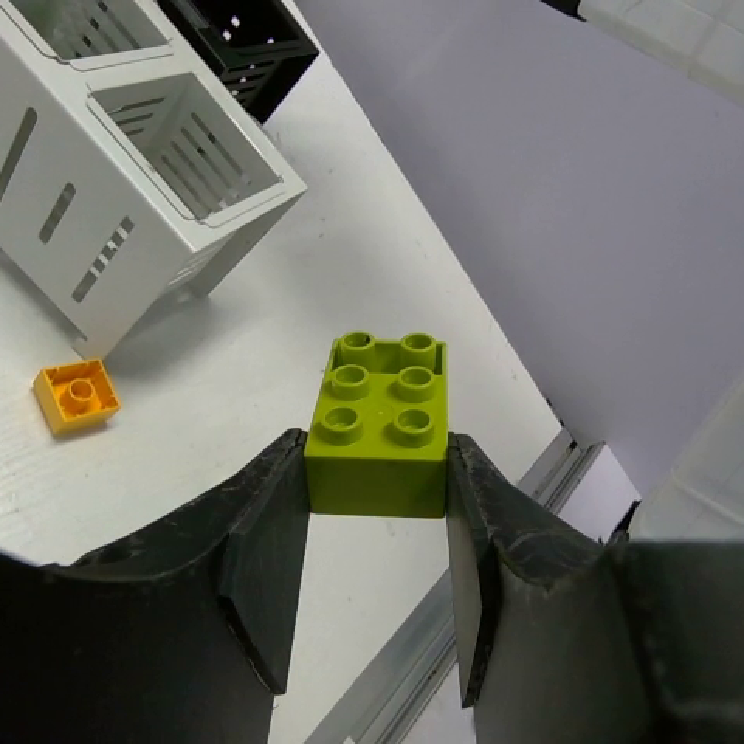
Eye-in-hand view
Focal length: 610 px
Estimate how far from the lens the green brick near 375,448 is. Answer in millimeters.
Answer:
133 mm
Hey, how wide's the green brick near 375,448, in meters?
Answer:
0.03 m
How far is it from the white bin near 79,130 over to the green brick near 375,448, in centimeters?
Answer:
23 cm
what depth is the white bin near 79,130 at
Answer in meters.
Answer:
0.27 m
